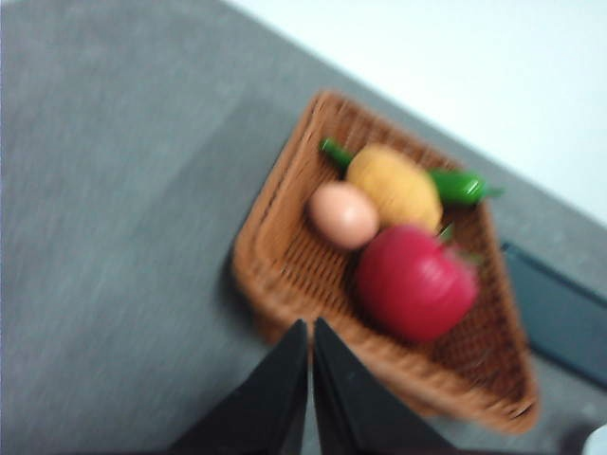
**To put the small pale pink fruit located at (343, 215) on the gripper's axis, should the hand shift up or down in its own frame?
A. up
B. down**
B.

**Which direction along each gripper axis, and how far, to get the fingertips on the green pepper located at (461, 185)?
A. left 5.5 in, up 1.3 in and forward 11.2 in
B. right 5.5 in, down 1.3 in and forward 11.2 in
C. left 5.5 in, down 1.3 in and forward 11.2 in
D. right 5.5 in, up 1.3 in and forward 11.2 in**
B.

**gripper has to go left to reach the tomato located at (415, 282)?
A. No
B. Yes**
A.

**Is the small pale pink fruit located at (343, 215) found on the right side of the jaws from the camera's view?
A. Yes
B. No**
A.

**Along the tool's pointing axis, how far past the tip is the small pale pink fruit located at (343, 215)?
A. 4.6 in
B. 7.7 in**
B.

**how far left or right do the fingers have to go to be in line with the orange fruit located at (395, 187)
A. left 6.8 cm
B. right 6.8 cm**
B.

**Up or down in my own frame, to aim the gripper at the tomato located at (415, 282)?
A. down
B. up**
A.

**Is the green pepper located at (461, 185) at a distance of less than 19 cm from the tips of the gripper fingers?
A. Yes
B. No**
B.

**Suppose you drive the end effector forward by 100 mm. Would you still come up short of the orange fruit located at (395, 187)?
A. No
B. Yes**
B.

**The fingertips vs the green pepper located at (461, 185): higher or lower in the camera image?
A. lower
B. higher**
A.

